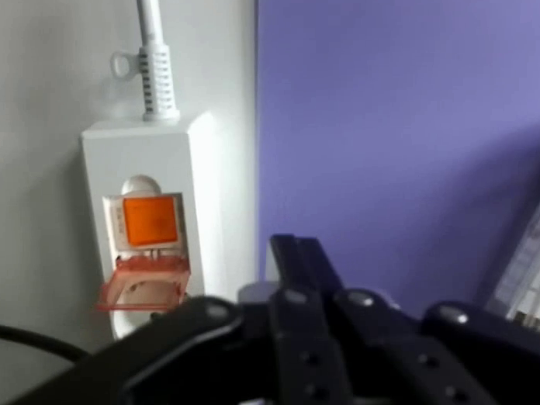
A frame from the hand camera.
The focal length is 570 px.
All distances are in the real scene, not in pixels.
Q1. How far is the point at 234,109 located from the point at 411,199?
A1. 8.7cm

Q2. Give me the depth of the point at 149,109.
A2. 25.0cm

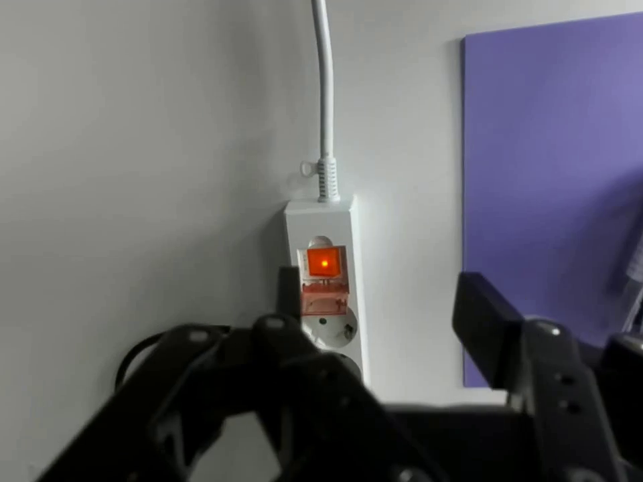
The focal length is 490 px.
Q3. How far is the point at 544,154 located from the point at 57,92?
A3. 35.2cm

Q4. Give me the depth of the point at 544,154.
A4. 33.8cm

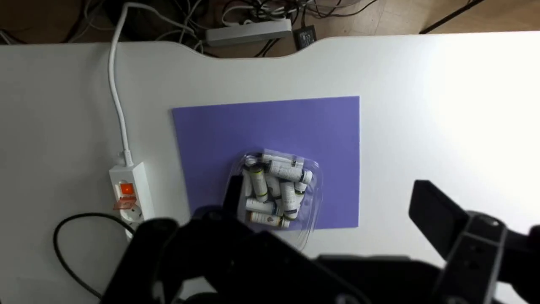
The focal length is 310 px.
Q5. How far is the point at 219,152 located from the point at 91,159?
A5. 24.4cm

Q6. Give me the depth of the point at 91,159.
A6. 58.5cm

